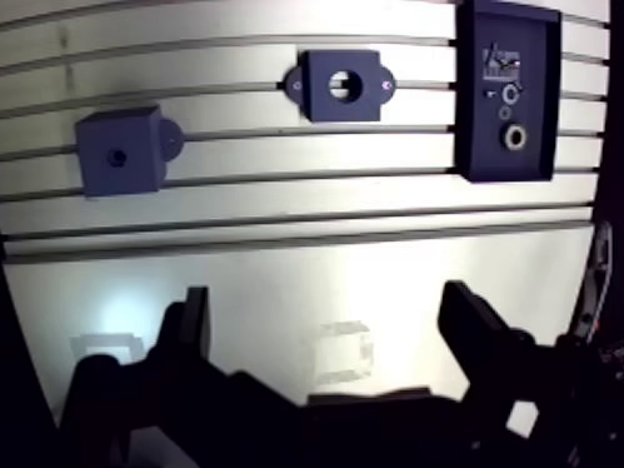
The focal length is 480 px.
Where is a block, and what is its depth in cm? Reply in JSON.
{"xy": [135, 137], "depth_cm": 43.0}
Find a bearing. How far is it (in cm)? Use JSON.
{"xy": [517, 135], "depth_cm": 49.7}
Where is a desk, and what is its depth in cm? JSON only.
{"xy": [278, 250], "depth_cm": 54.4}
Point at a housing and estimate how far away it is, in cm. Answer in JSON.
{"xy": [315, 99], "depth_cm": 46.5}
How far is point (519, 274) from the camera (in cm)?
57.0
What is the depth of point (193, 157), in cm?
51.1
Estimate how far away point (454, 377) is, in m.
0.641
